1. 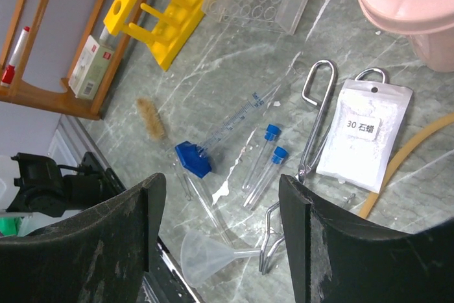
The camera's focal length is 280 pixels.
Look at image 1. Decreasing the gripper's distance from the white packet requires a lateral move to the right.
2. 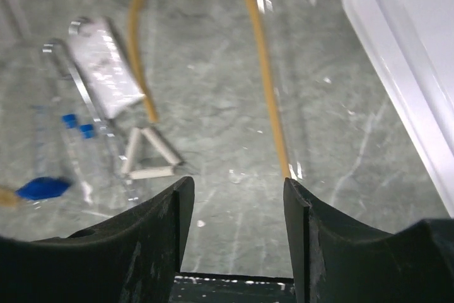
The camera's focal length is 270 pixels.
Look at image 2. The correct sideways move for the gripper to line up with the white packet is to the left.
